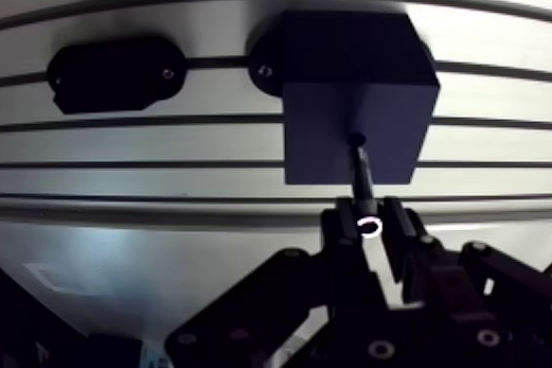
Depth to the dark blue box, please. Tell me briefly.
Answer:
It's about 0.184 metres away.
